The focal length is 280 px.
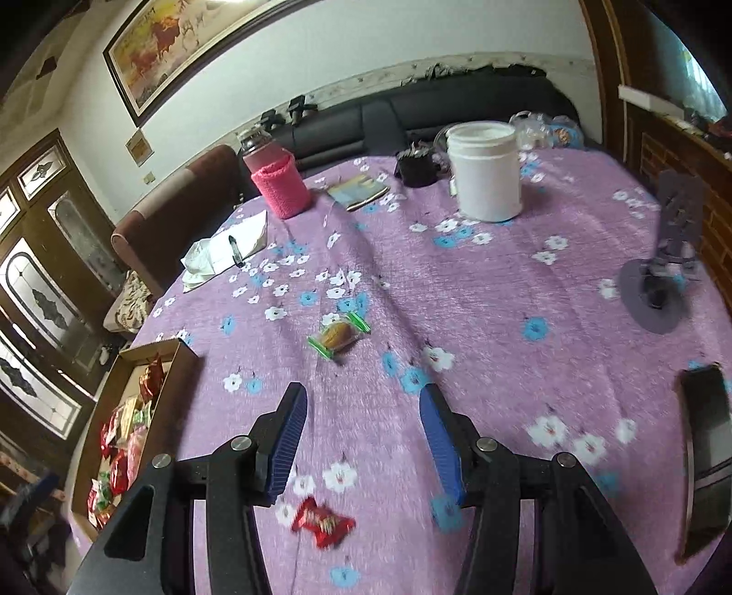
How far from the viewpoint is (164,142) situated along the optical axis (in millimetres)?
1444

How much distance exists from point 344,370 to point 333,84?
1554 mm

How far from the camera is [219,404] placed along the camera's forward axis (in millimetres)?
248

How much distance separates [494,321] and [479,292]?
3.4cm

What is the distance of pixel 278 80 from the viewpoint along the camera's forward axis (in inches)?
43.68

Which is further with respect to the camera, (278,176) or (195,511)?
(278,176)

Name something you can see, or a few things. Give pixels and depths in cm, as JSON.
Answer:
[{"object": "green snack", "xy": [339, 337], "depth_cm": 23.6}, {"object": "red candy", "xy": [323, 522], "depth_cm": 14.2}, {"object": "white tub", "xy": [485, 172], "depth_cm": 24.2}]

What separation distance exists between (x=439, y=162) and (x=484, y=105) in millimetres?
915

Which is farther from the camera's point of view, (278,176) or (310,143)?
(310,143)

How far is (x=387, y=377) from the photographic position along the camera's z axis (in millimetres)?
209

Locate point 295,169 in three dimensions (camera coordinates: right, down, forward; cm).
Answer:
(-11.4, -25.2, 43.0)

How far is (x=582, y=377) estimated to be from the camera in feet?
0.497

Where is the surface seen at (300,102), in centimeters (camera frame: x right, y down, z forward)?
(-31.4, -110.3, 112.1)

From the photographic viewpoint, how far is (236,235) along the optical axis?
505 mm

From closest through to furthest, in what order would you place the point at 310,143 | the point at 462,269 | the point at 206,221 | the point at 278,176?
the point at 462,269 → the point at 278,176 → the point at 310,143 → the point at 206,221

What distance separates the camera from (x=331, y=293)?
28.7cm

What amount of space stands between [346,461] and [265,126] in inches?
65.06

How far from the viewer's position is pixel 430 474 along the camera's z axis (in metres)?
0.153
